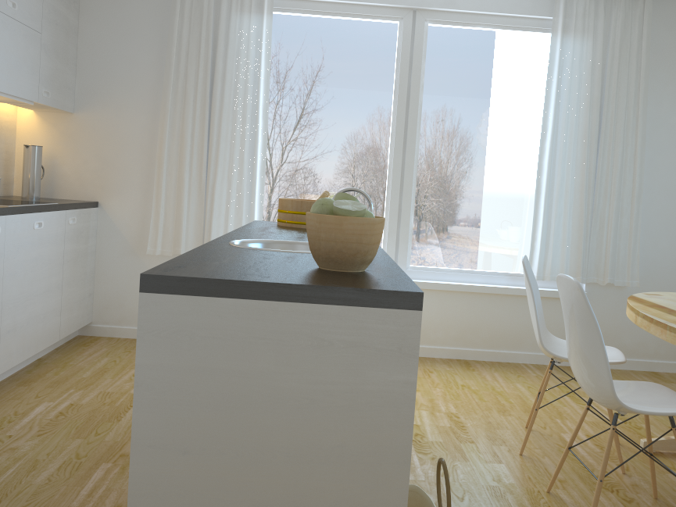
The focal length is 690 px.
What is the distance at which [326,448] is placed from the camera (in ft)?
4.94

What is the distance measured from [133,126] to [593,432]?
11.5ft

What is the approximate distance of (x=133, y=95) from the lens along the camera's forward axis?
4778 millimetres

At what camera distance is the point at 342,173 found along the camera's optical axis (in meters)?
4.95

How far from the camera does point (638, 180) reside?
482 centimetres

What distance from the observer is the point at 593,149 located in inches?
188

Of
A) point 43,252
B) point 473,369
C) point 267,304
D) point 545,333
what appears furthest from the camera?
point 473,369

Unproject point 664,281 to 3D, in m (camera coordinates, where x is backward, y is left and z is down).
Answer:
(-4.97, -2.35, 0.20)

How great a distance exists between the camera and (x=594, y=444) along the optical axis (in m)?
3.41

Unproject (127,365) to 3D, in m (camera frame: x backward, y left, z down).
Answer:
(-4.23, 1.27, 0.68)

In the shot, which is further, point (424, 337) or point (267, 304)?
point (424, 337)

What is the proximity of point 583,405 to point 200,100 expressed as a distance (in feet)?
10.3

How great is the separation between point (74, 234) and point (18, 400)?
1.28m

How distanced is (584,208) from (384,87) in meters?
1.64

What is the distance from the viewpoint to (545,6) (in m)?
4.77

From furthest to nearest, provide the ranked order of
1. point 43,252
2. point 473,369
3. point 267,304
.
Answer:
point 473,369 → point 43,252 → point 267,304

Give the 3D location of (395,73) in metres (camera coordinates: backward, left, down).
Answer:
(-4.89, -0.41, -1.29)

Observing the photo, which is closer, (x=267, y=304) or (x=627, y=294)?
(x=267, y=304)

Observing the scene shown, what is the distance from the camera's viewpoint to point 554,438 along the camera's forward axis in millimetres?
3458

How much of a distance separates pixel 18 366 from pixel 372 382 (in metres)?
3.13

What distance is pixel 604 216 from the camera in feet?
15.9

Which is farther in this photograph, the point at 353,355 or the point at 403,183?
the point at 403,183

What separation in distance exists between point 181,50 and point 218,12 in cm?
37
